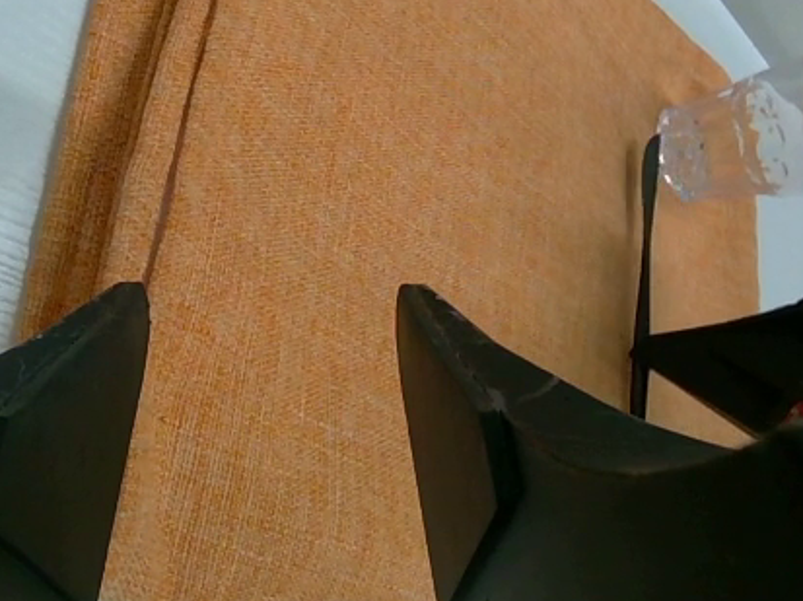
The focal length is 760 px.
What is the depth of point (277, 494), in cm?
22.9
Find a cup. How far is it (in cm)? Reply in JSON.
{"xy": [770, 137], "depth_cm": 44.1}
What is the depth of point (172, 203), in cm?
22.1
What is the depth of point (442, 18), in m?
0.349
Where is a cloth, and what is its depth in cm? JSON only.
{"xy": [374, 70], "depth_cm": 31.2}
